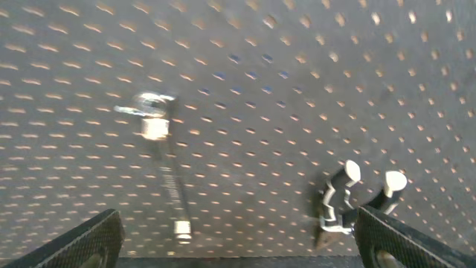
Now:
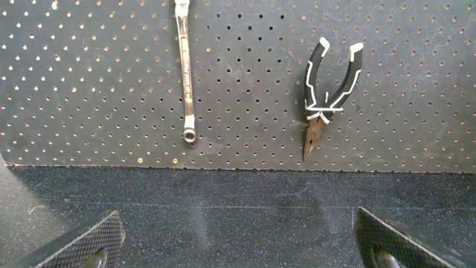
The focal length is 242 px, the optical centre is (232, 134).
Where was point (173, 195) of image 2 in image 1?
out of view
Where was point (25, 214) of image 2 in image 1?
out of view
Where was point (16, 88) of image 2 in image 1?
out of view
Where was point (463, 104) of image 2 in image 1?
out of view
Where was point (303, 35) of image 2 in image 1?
[320, 137]
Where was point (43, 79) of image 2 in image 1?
out of view
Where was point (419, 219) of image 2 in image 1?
out of view
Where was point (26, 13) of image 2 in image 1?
out of view
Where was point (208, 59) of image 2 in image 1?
[199, 165]
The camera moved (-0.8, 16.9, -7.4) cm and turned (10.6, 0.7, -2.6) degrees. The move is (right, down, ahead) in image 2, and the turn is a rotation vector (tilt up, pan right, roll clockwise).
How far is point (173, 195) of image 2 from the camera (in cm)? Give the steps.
Same point in image 1: out of view, so can't triangulate
Estimated depth ≈ 31.6 cm
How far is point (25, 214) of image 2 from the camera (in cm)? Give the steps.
Same point in image 1: out of view, so can't triangulate
Estimated depth ≈ 28.7 cm
